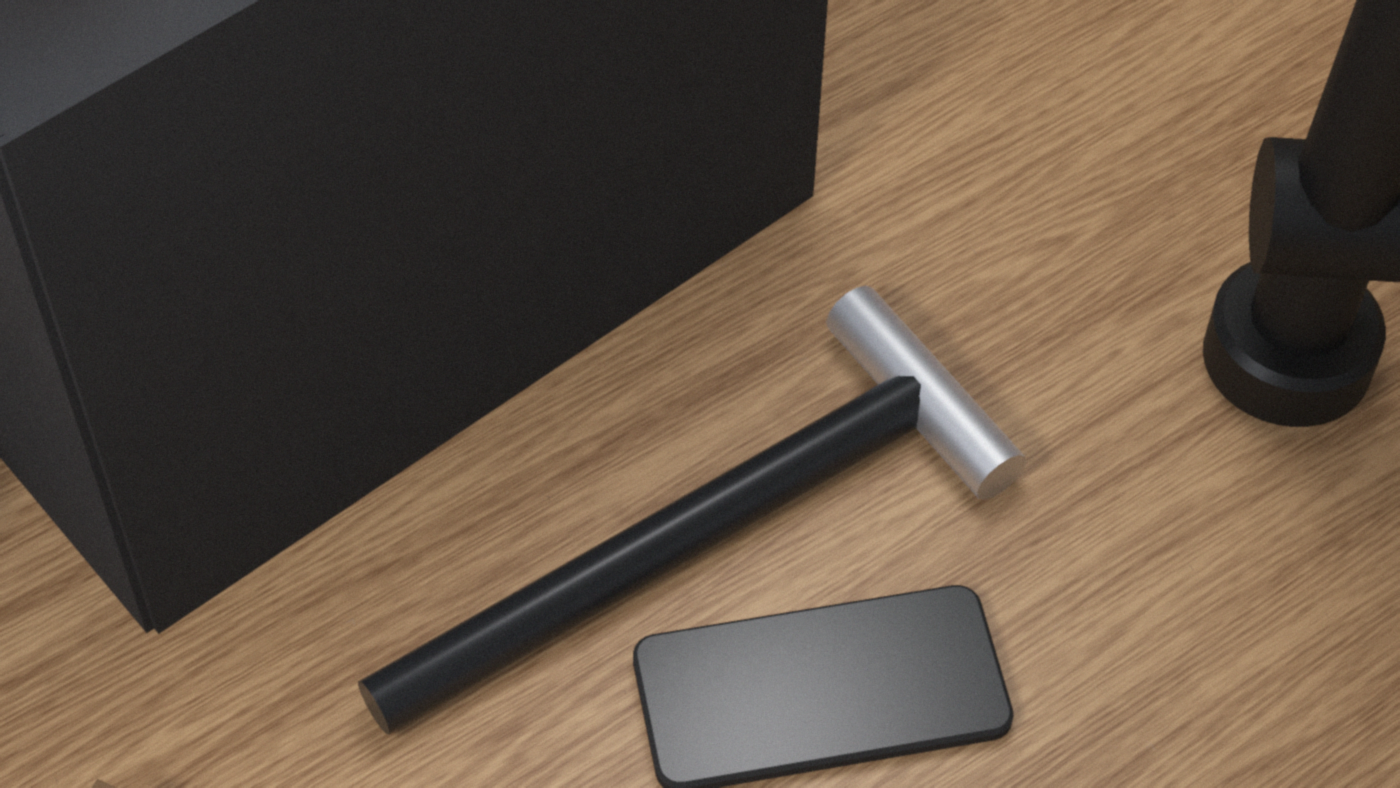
Depth of the surface at column 314, row 476 from the viewer?
Approximately 107.7 centimeters

Along the viewing direction, how far away is the surface at column 429, row 291?
Approximately 104.4 centimeters

The surface at column 63, row 19 closer than the surface at column 1383, row 173? (Y/N)
Y

How far away from the viewer does the hammer at pixel column 717, row 510 sit?
Approximately 108.5 centimeters

Work out how far the phone at pixel column 820, row 688 is from the camera's viewpoint.
Approximately 105.5 centimeters

Estimate the camera's range to the surface at column 335, row 523.
Approximately 110.8 centimeters

distance from camera to the surface at column 950, row 522?
Approximately 111.2 centimeters

How far from the camera would you say the surface at column 564, row 79 is?
Approximately 101.0 centimeters

